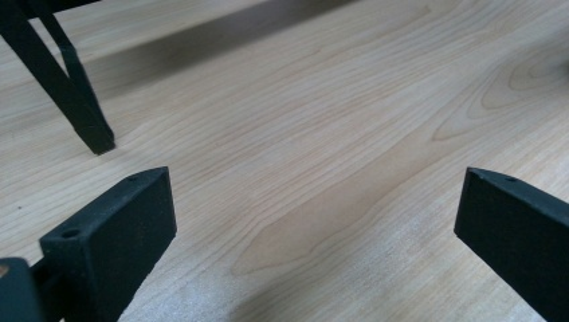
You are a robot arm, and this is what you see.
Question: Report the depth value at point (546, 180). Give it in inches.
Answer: about 5.0 inches

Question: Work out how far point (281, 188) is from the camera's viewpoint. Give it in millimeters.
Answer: about 129 millimeters

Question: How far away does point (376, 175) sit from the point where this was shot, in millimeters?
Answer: about 133 millimeters

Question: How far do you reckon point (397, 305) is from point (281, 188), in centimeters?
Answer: about 6.3 centimeters

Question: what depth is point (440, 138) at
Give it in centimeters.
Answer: about 14.9 centimeters

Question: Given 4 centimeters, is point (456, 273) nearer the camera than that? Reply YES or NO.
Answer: NO

